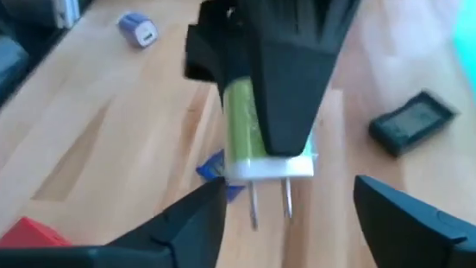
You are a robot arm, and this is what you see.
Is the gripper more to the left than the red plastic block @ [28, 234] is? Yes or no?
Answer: no
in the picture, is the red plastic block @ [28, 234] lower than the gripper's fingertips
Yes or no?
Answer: yes
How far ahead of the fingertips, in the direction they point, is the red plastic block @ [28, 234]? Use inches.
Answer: 2.2 inches
